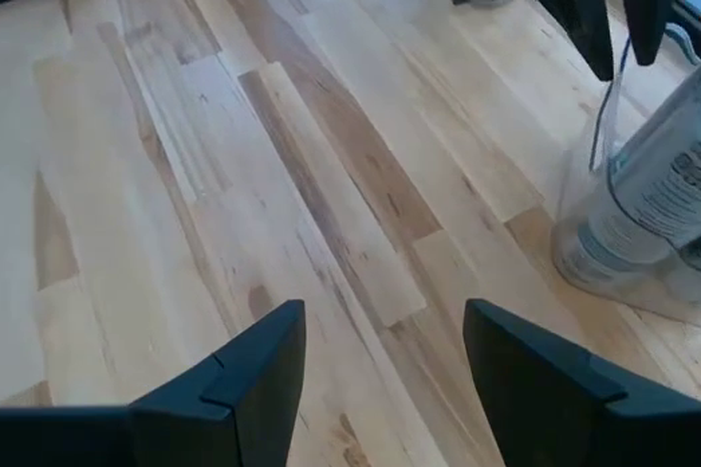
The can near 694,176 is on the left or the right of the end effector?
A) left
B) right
B)
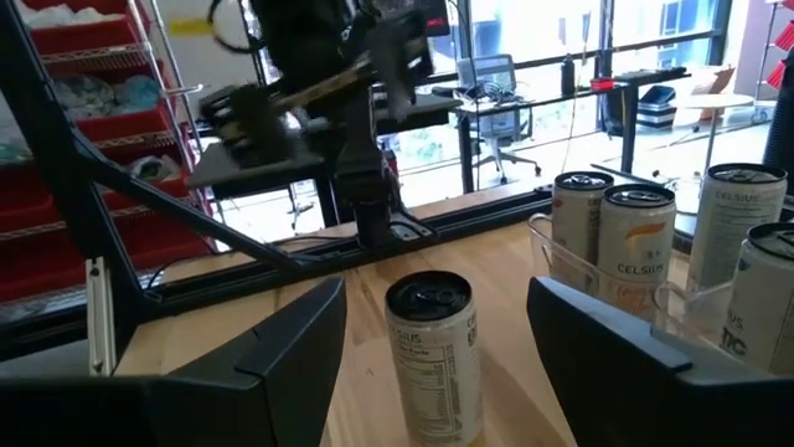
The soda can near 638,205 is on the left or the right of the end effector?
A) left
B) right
B)
